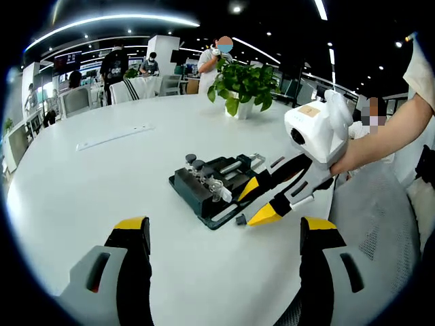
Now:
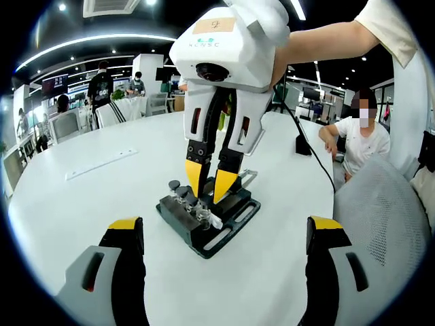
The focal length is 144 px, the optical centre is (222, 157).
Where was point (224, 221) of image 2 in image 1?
[233, 196]
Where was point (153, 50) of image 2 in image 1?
[170, 32]
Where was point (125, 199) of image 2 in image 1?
[138, 170]
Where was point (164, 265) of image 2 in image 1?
[173, 232]
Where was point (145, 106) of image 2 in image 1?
[160, 86]
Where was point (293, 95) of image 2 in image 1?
[307, 92]
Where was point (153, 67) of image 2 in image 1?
[169, 49]
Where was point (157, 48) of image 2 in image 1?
[174, 31]
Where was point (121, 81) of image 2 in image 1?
[134, 61]
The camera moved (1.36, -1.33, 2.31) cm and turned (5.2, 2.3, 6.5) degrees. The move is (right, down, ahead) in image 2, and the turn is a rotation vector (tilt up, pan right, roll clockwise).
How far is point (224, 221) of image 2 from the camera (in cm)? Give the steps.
Same point in image 1: (233, 196)
Lens distortion: too large to triangulate
Estimated depth ~ 21.9 cm
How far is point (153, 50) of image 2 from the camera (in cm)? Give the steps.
Same point in image 1: (170, 32)
Lens distortion: too large to triangulate
Estimated depth ~ 371.7 cm
